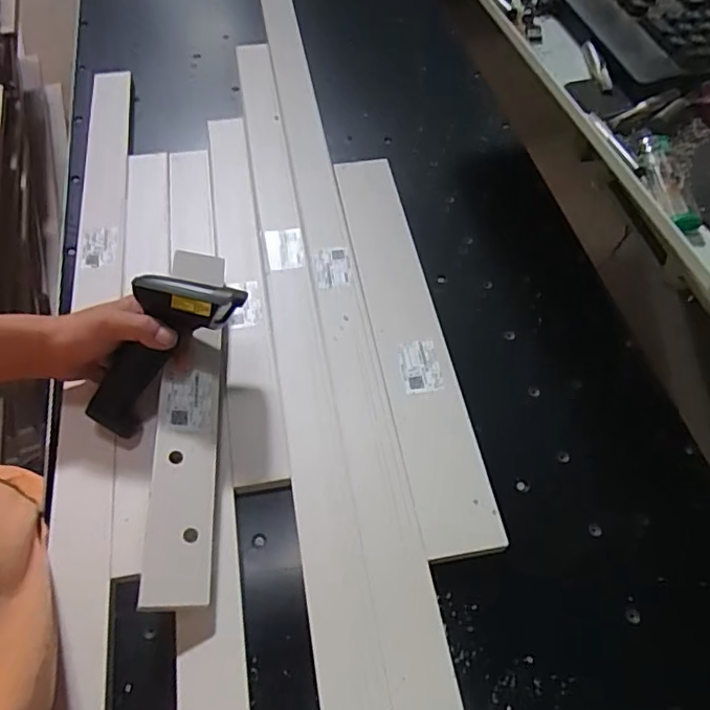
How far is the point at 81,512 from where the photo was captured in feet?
1.639

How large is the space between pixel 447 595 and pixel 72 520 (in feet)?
1.048

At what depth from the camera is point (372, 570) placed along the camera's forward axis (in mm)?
478

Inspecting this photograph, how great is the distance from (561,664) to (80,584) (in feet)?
1.258

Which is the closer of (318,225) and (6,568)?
(6,568)

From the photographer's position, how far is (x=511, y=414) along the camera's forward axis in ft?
1.891

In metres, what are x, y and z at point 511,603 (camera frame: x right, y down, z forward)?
(0.128, 0.204, 0.481)

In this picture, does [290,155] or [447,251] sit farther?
[290,155]

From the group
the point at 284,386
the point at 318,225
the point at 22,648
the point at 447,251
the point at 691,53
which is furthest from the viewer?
the point at 318,225

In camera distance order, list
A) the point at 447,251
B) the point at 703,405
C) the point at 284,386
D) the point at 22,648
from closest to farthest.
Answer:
the point at 22,648, the point at 284,386, the point at 447,251, the point at 703,405

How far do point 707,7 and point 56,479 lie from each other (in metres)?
0.690

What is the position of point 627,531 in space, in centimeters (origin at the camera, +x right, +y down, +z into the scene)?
(23.8, 15.4, 51.2)

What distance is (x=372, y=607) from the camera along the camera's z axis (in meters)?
0.464

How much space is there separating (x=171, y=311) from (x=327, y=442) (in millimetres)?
184

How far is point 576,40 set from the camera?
1.776 feet

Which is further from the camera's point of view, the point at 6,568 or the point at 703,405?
the point at 703,405

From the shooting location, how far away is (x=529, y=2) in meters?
0.581

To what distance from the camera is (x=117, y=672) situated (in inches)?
17.66

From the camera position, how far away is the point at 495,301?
2.161 ft

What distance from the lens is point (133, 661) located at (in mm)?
453

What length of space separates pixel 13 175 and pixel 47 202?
0.324 meters

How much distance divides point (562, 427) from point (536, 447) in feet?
0.114

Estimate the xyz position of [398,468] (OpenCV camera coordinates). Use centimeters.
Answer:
(3.9, 10.2, 52.9)
